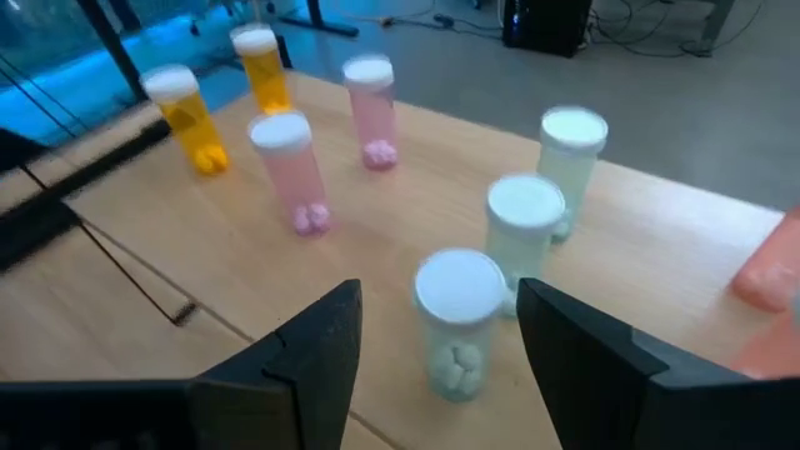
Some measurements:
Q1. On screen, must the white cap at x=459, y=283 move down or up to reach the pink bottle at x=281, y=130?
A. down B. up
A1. B.

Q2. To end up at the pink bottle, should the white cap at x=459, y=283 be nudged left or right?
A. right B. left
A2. B.

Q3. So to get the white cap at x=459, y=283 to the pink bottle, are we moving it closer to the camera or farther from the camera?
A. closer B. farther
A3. B.

